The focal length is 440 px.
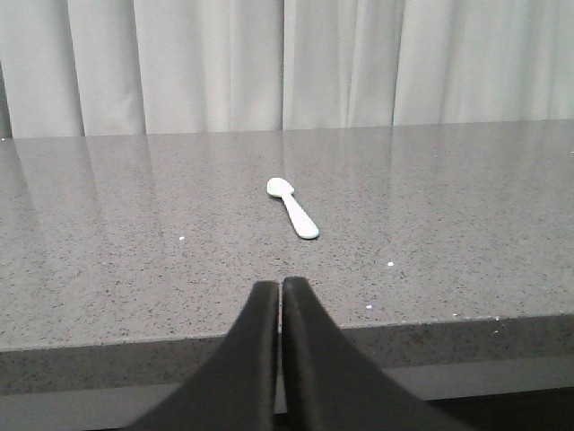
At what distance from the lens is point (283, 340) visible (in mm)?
112

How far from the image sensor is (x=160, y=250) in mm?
428

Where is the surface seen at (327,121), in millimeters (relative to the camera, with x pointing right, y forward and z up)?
(105, 924, 157)

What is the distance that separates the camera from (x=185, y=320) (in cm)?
32.4

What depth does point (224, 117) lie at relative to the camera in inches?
35.69

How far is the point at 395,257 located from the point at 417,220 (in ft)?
0.294

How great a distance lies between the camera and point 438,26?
85.5 cm

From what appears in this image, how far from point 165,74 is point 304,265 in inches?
23.71

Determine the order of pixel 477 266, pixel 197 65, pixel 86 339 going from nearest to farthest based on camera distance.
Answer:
pixel 86 339 → pixel 477 266 → pixel 197 65

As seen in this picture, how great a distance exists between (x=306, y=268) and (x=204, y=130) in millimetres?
585

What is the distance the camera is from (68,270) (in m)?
0.396

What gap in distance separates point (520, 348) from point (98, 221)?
1.374 ft

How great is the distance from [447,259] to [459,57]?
64.2 cm

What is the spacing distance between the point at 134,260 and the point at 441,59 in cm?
72.9

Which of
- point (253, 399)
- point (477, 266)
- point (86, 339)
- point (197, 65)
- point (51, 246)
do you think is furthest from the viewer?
point (197, 65)

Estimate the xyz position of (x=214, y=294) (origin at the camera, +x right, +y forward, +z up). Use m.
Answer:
(-0.049, 0.354, -0.076)

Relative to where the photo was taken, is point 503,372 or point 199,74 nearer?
point 503,372

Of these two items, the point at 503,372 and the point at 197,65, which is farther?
the point at 197,65

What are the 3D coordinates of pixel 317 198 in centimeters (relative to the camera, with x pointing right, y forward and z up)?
(5.0, 54.3, -0.1)

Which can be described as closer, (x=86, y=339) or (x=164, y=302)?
(x=86, y=339)

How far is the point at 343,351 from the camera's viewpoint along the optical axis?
84mm

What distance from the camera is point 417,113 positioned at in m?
0.922

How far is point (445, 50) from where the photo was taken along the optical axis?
0.873m
